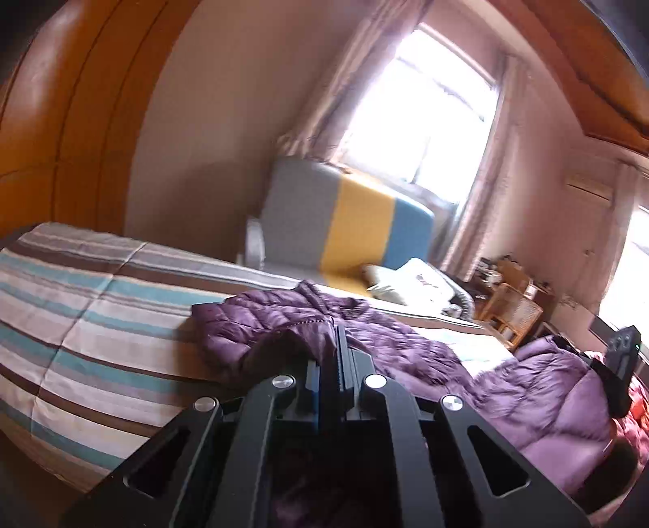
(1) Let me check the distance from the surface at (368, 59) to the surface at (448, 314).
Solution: 1.56 m
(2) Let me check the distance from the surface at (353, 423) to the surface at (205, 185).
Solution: 1.58 m
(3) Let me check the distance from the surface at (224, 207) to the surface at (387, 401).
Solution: 1.56 m
